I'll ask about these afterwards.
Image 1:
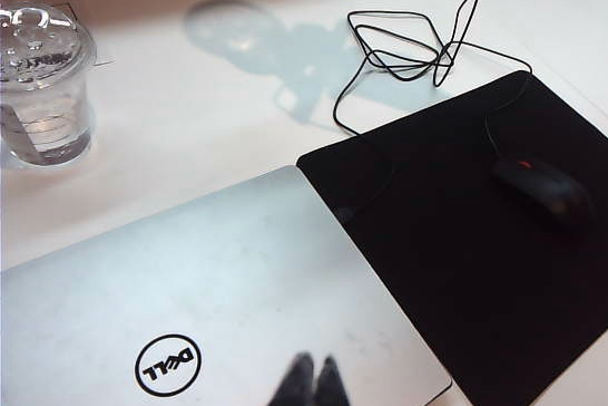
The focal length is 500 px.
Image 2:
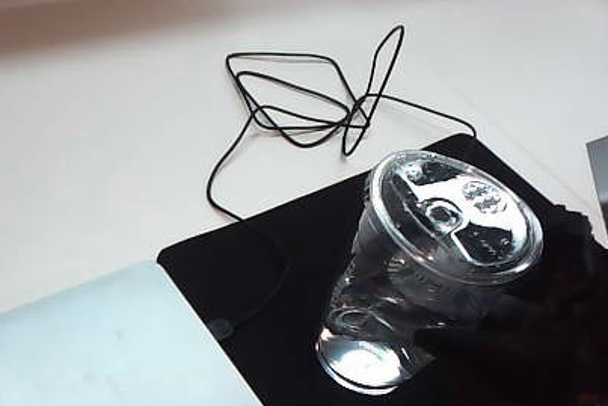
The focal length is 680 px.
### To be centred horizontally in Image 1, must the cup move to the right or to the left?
Right

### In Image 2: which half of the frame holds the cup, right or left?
Right

